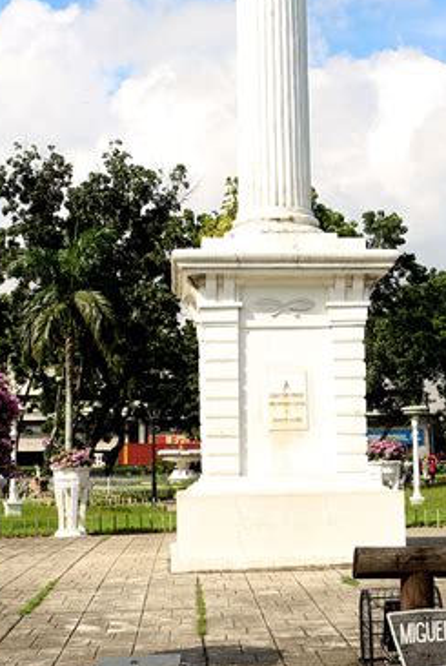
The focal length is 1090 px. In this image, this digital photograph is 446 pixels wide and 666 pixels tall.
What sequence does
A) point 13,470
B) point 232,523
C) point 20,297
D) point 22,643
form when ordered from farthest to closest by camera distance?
point 20,297 → point 232,523 → point 22,643 → point 13,470

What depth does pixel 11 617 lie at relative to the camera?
11.8 m

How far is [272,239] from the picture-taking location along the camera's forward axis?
52.6 feet

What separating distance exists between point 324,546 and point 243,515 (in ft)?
3.95

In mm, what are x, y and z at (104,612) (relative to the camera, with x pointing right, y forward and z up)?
(-1256, 12028, -2979)

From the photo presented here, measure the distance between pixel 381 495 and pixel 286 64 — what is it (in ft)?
21.9

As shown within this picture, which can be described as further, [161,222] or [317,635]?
[161,222]

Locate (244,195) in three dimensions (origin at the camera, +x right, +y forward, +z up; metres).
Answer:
(0.34, 16.88, 2.14)

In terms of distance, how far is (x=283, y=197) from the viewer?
54.4 feet

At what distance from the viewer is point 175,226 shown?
4115 centimetres

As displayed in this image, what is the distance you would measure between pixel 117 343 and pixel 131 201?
7.55m

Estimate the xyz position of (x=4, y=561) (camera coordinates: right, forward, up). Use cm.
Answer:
(-348, 1803, -364)

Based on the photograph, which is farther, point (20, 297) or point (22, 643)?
point (20, 297)

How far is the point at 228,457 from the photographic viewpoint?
613 inches

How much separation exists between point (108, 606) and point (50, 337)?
84.5 ft

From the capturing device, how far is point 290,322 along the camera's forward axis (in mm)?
15914

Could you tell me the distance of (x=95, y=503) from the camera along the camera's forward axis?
108 feet

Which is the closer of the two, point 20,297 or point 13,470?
point 13,470

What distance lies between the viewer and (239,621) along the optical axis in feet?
36.8

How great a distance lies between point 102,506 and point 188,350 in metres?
13.0

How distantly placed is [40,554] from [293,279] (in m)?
6.99

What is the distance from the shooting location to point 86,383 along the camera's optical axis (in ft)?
139

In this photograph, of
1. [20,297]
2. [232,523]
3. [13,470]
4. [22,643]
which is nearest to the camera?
[13,470]
